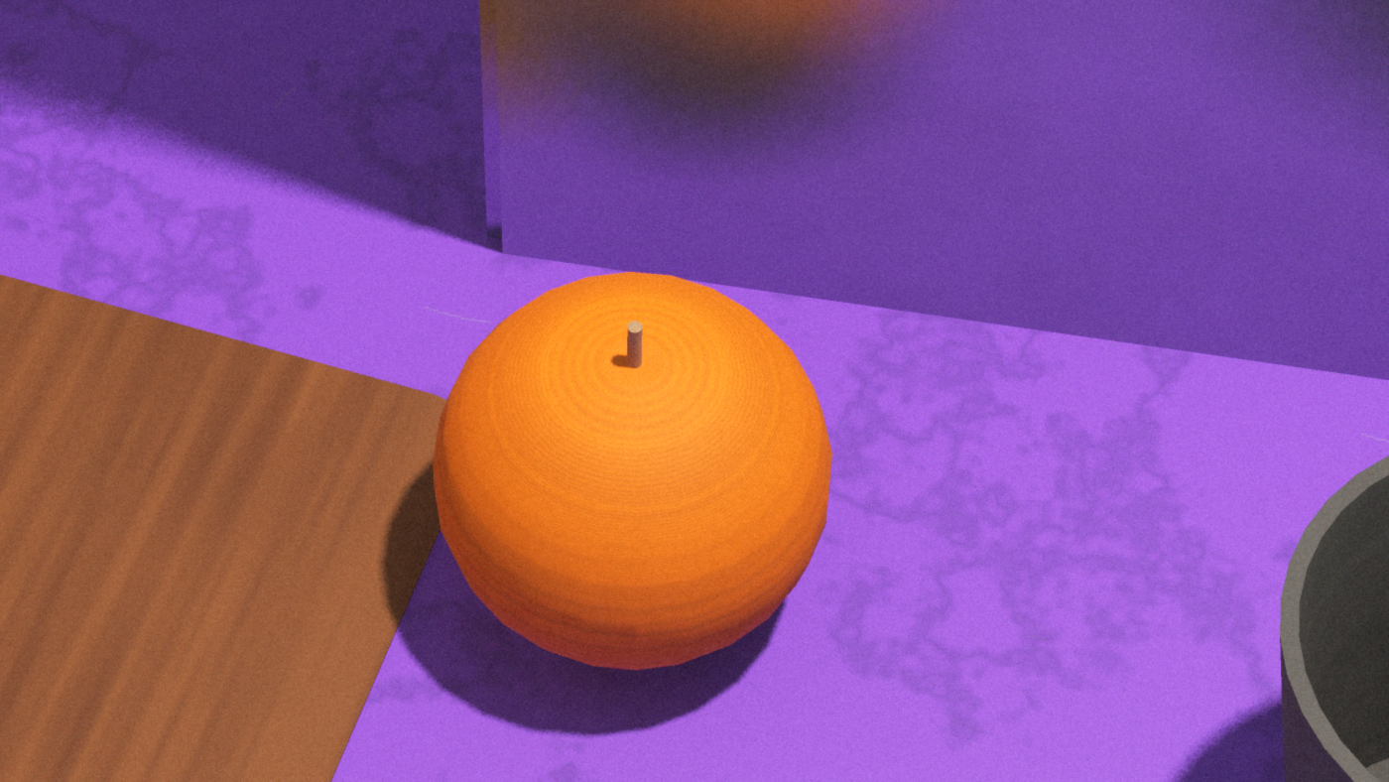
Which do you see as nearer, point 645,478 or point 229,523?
point 645,478

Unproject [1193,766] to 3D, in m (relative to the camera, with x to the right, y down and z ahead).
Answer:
(0.088, 0.066, 0.726)

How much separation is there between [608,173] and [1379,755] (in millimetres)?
177

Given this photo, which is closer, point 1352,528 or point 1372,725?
point 1352,528

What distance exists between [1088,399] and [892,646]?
6.7cm

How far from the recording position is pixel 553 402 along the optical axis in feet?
2.275

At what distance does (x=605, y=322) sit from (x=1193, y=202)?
116 mm

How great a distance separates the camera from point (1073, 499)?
2.491 ft

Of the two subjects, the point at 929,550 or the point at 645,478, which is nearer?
the point at 645,478

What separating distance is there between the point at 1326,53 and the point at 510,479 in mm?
158

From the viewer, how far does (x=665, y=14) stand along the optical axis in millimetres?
726

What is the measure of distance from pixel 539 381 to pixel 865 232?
0.313ft

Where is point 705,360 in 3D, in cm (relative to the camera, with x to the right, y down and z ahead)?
(0.2, -0.5, 69.8)

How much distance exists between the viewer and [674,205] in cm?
76.9

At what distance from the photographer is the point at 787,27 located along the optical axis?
723 millimetres

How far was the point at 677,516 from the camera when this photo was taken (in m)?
0.689

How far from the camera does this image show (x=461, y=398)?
27.89 inches

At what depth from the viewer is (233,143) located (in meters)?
0.805

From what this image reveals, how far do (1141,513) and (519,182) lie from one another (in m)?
0.131

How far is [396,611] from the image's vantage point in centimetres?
74.1

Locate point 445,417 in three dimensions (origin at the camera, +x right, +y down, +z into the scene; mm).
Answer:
(-43, 5, 712)
